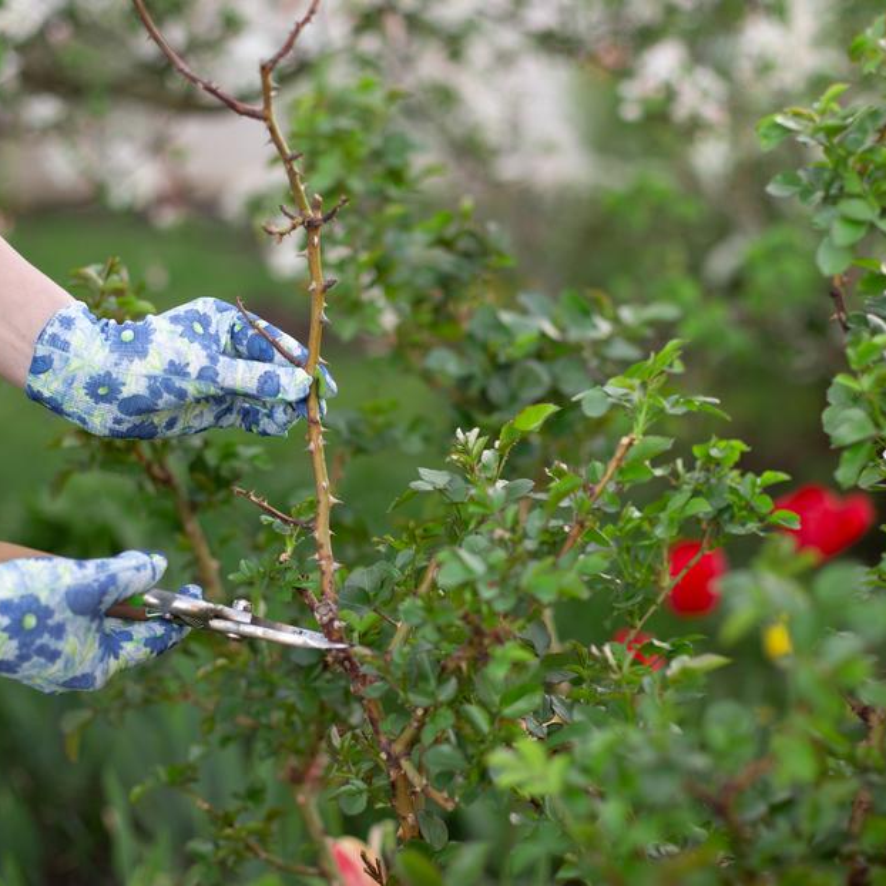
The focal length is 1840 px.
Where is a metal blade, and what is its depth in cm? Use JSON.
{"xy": [275, 633], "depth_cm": 99.8}
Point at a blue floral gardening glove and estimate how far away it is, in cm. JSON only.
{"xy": [36, 617], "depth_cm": 95.1}
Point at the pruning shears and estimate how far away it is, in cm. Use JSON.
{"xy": [183, 607], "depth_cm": 100.6}
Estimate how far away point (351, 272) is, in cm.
136.6
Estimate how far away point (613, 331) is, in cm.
136.5
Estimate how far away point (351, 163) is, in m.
1.40
